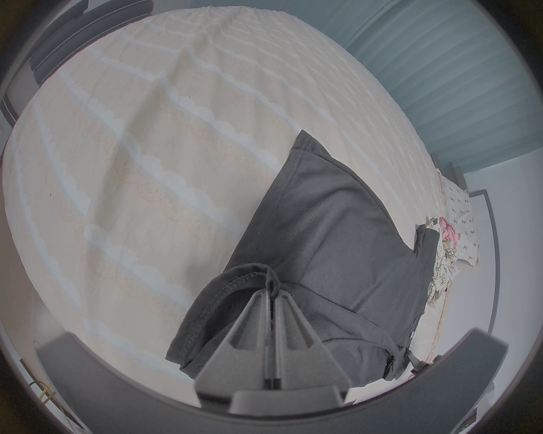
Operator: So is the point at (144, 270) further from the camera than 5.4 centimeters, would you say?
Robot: yes
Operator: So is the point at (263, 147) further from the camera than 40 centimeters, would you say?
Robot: no
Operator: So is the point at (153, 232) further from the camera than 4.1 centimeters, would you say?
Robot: yes
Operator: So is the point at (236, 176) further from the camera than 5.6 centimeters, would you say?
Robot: yes
